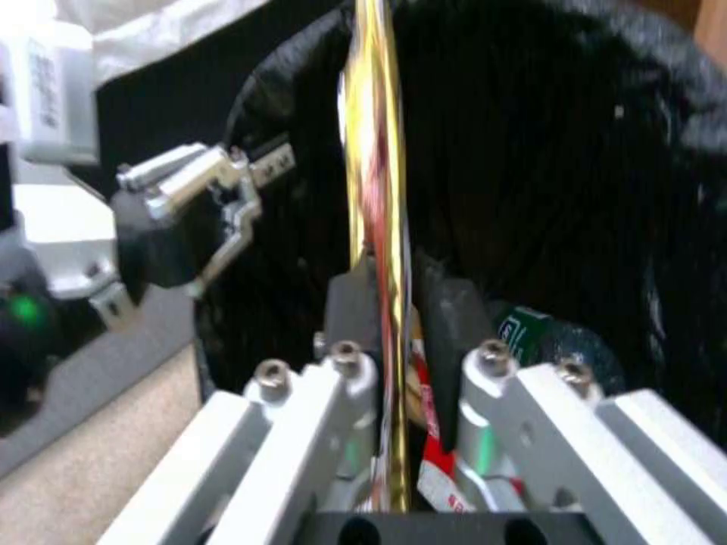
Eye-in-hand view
the wrapper @ (x=377, y=175) range from camera: 12.5 centimetres
less depth (pixel (x=20, y=269) vs pixel (x=34, y=515)): pixel (x=20, y=269)
distance from camera to pixel (x=30, y=209): 15.6 centimetres
depth to pixel (x=95, y=257): 16.2 centimetres
pixel (x=179, y=329) depth value: 61.2 centimetres
pixel (x=54, y=110) z distance from camera: 16.0 centimetres
